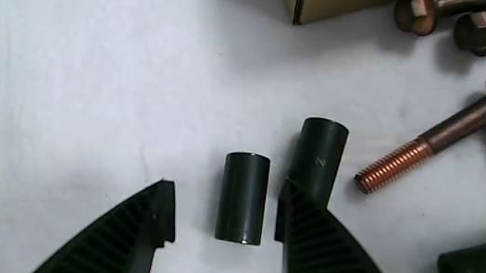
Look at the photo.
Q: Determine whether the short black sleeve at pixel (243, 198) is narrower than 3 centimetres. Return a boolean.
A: true
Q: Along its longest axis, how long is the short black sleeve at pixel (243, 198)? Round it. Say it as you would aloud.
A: three centimetres
